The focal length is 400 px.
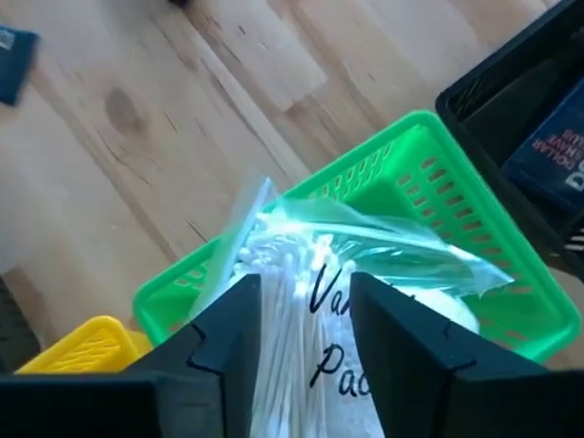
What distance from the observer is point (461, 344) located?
0.221 feet

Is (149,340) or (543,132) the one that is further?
(543,132)

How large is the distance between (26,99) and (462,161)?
0.24m

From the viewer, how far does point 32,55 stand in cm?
22.7

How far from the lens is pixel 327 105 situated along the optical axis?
23.0 centimetres

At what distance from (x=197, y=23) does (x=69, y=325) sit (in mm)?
191

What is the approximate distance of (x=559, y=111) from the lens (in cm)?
21.9

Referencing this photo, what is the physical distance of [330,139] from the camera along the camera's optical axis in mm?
228

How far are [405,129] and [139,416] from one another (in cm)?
16.1

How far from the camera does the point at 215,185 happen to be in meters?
0.22

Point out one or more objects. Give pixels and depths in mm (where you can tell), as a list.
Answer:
- crinkly clear packet [346,248]
- green basket [437,159]: 179 mm

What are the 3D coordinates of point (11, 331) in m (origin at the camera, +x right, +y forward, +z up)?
(-0.141, 0.189, -0.056)

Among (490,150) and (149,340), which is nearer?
(149,340)

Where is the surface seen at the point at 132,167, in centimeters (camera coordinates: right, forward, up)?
(-9.3, 22.3, 3.0)

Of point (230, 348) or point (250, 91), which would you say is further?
point (250, 91)

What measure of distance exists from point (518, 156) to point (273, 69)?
14.8cm

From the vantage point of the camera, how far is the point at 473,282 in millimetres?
149

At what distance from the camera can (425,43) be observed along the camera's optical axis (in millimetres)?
236
